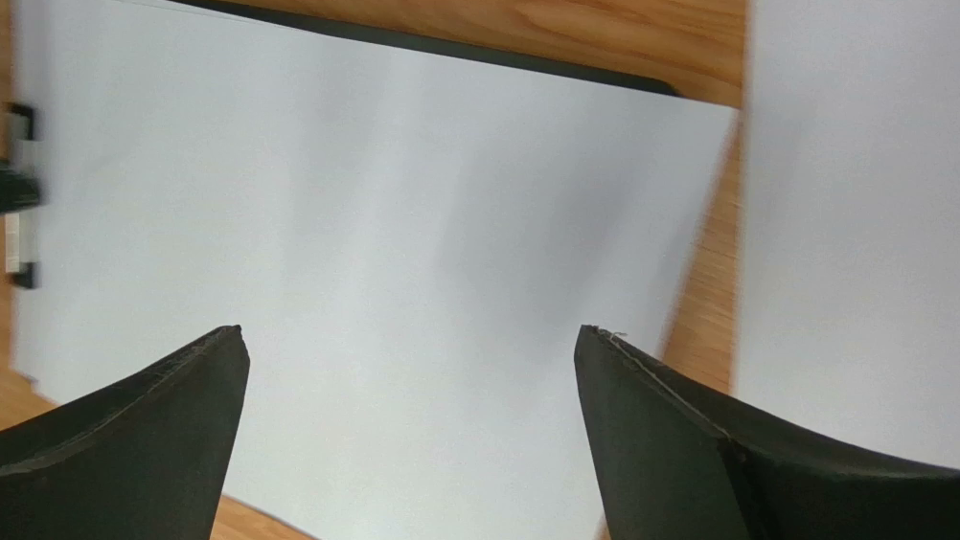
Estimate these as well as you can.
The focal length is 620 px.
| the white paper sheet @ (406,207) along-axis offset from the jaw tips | 10 cm |
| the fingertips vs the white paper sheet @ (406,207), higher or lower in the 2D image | lower |
